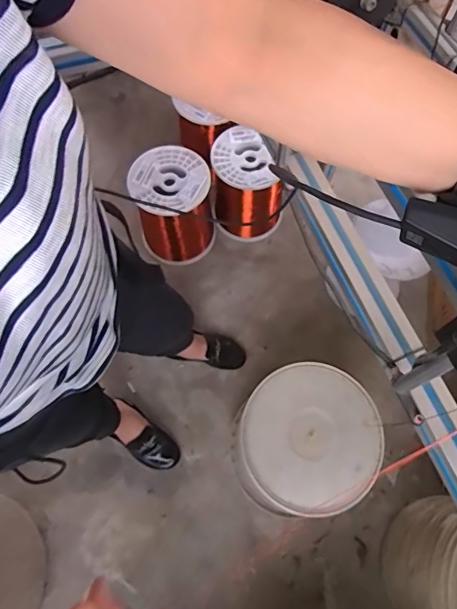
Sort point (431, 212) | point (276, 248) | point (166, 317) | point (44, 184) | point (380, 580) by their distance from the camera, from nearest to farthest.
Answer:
point (44, 184) < point (431, 212) < point (166, 317) < point (380, 580) < point (276, 248)

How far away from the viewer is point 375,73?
23.3 centimetres

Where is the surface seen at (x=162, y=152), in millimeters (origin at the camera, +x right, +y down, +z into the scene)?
(-177, -411, 1235)

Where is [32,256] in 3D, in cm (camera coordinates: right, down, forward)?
(-9.9, -2.5, 24.2)

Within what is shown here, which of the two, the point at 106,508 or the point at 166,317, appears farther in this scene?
the point at 106,508

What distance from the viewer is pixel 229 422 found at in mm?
1259

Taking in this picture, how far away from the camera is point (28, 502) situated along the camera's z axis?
126.9 cm

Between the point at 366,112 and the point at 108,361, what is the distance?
0.339 metres

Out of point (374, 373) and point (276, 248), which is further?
point (276, 248)

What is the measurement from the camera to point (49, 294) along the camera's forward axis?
26.9 cm

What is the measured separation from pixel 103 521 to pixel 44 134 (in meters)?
1.216

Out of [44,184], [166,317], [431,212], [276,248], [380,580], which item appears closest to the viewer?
[44,184]

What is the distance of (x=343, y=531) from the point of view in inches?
47.55

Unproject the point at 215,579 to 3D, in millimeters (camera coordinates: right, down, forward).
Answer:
(-26, 648, 1199)

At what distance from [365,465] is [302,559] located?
45.6 centimetres

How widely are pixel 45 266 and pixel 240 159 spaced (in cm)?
105.8

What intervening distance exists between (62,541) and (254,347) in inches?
26.26

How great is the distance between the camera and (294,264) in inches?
56.58

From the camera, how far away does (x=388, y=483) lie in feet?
4.075

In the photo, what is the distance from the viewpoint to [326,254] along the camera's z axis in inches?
23.29

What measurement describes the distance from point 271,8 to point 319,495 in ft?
2.645

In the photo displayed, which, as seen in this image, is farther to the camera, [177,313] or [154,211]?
[154,211]

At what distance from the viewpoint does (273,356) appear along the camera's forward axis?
134.4cm
